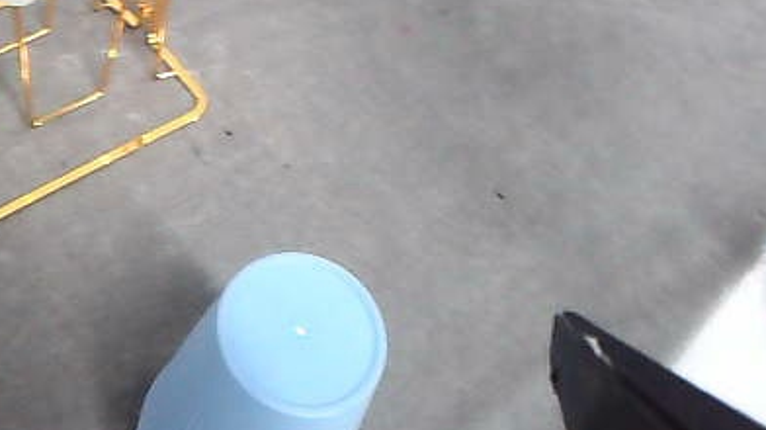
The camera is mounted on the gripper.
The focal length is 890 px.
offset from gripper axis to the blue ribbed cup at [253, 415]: left 0.5 cm, then down 11.7 cm
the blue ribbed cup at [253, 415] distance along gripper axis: 13.4 cm
